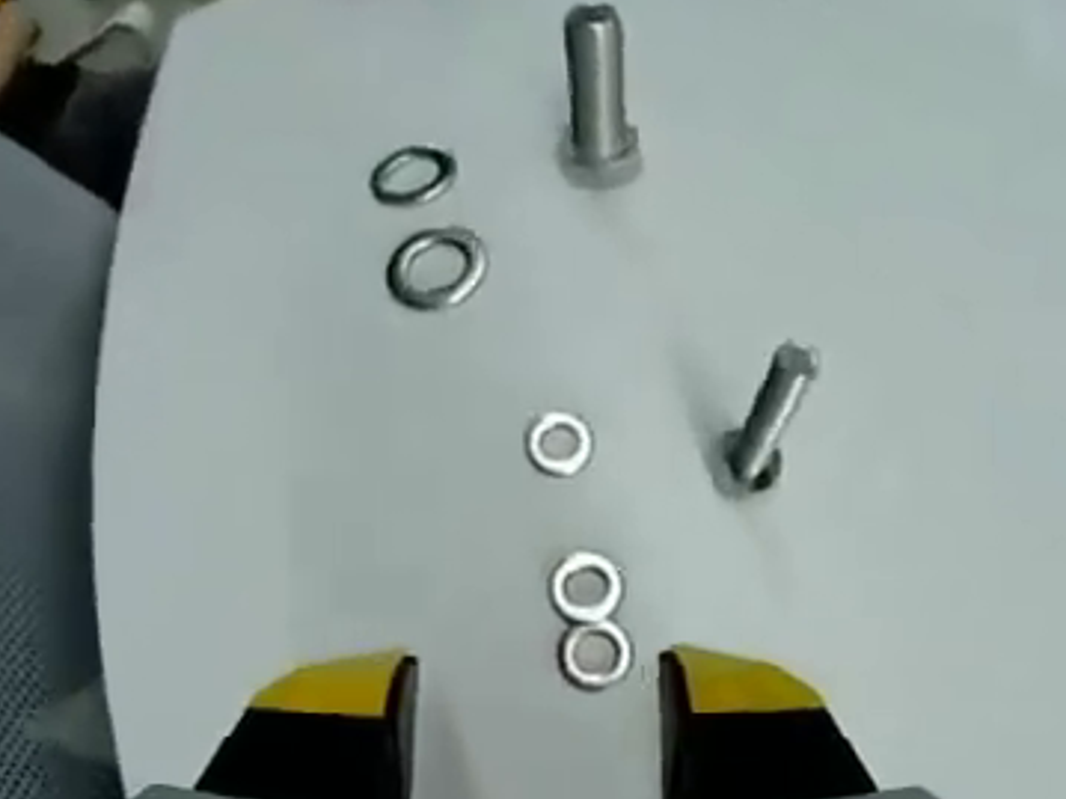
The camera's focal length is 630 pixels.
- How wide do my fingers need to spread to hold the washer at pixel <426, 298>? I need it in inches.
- 1.4 in
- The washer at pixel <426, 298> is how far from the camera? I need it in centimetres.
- 20.9 cm
